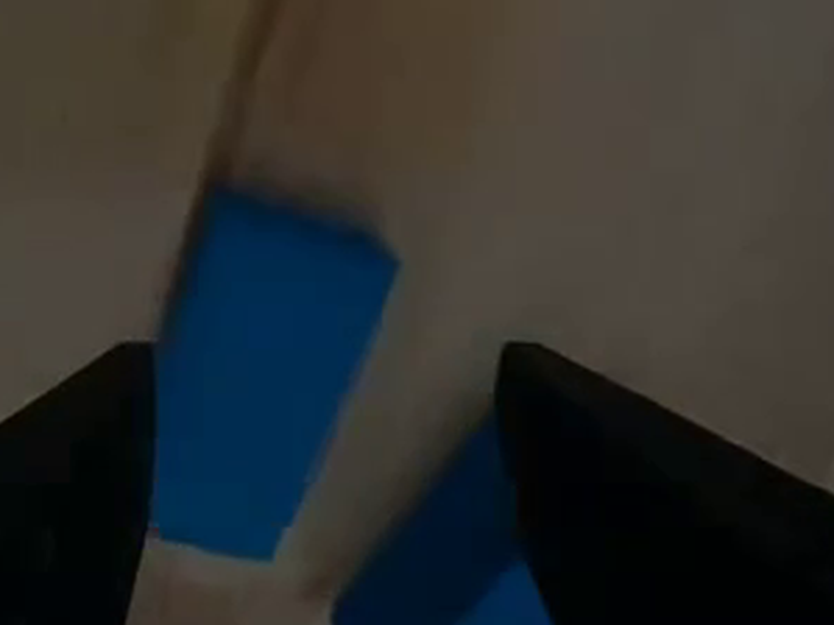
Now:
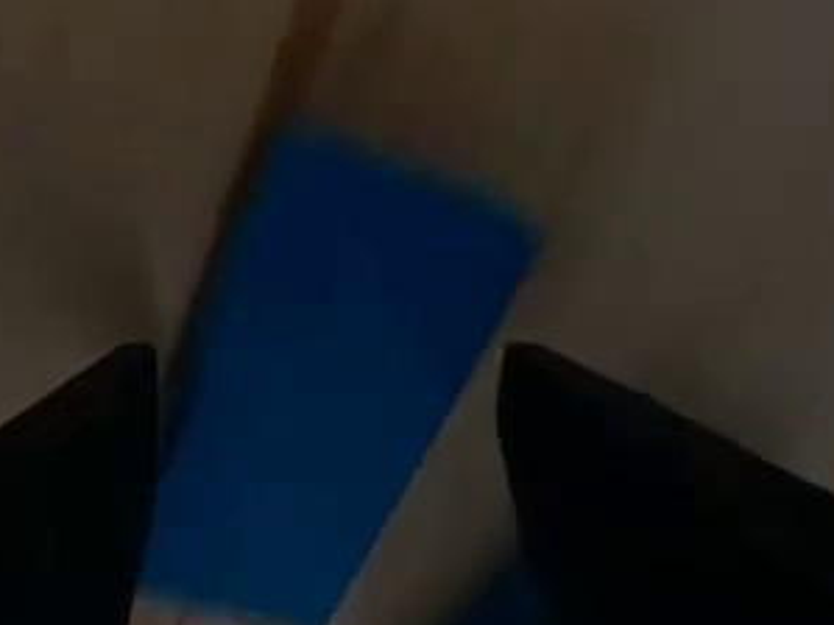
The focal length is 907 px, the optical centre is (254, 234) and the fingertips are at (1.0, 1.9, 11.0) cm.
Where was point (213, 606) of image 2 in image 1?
[185, 548]
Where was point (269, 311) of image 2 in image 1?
[213, 326]
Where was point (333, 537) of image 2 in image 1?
[274, 490]
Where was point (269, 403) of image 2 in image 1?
[218, 392]
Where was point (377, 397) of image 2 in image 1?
[297, 382]
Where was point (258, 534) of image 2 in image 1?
[217, 489]
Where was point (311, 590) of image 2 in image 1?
[260, 531]
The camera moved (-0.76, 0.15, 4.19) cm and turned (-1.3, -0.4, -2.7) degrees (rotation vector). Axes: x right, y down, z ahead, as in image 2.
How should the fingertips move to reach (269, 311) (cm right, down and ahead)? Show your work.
In image 1: (213, 326)
Lens distortion: small
Corrected for the turn = (213, 326) rotated by (1.3, 0.4, 2.7) degrees = (216, 303)
Shift in x = 216 - 269 = -53 px
Pixels from centre = 216 - 254 = -38 px
Depth = (focal length · move right - pixels from centre · move ahead) / shift = (907 · (-0.76) - (-38) · 4.19) / (-53) = (-689.32 - (-159.22)) / (-53) = -530.1 / (-53) = 10.0 cm
Right of the camera = (x - centre x) · depth / focal length = (269 - 254) · 10.0 / 907 = 0.2 cm
Down from the camera = (y - centre y) · depth / focal length = (311 - 234) · 10.0 / 907 = 0.8 cm
From the fingertips = (right, down, depth) - fingertips = (0.2, 0.8, 10.0) - (1.0, 1.9, 11.0) = (-0.8, -1.1, -1.0) cm
Is that point where the fingertips would close? maybe
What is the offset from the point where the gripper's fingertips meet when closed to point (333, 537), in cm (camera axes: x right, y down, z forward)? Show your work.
In image 1: (274, 490)
Lens distortion: small
Corrected for the turn = (274, 490) rotated by (1.3, 0.4, 2.7) degrees = (269, 469)
Shift in y = 469 - 537 = -68 px
Pixels from centre = 469 - 234 = 235 px
Depth = (focal length · move down - pixels from centre · move ahead) / shift = (907 · 0.15 - 235 · 4.19) / (-68) = (136.05 - 984.65) / (-68) = -848.6 / (-68) = 12.5 cm
Right of the camera = (x - centre x) · depth / focal length = (333 - 254) · 12.5 / 907 = 1.1 cm
Down from the camera = (y - centre y) · depth / focal length = (537 - 234) · 12.5 / 907 = 4.2 cm
From the fingertips = (right, down, depth) - fingertips = (1.1, 4.2, 12.5) - (1.0, 1.9, 11.0) = (0.1, 2.3, 1.5) cm
Is that point where the fingertips would close? no
